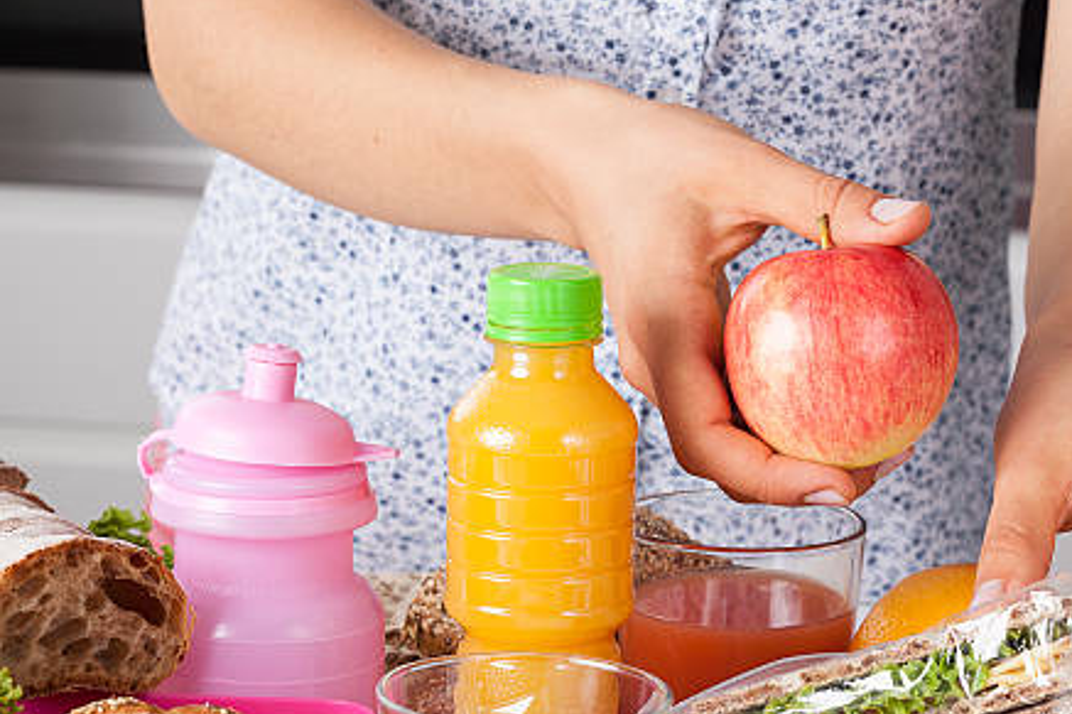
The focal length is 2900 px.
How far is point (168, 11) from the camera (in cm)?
118.3
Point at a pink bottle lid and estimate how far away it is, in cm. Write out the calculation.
Location: (261, 460)
Endpoints: (138, 457), (396, 455)
Size in pixels = sqrt((396 - 138)^2 + (457 - 455)^2) = 258 px
Physical size ≈ 8.5 cm
Depth = focal length * physical size / size in pixels = 2900 * 8.5 / 258 = 95.5 cm
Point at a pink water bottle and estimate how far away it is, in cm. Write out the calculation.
Location: (268, 538)
Endpoints: (246, 352), (295, 695)
Size in pixels = sqrt((295 - 246)^2 + (695 - 352)^2) = 346 px
Physical size ≈ 11.4 cm
Depth = focal length * physical size / size in pixels = 2900 * 11.4 / 346 = 95.5 cm
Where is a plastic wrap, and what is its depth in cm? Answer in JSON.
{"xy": [980, 705], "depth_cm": 87.7}
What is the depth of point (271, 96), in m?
1.14
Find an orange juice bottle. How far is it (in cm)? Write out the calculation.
Location: (543, 474)
Endpoints: (538, 651), (543, 263)
Size in pixels = sqrt((543 - 538)^2 + (651 - 263)^2) = 388 px
Physical size ≈ 12.3 cm
Depth = focal length * physical size / size in pixels = 2900 * 12.3 / 388 = 91.9 cm
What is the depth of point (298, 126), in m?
1.15
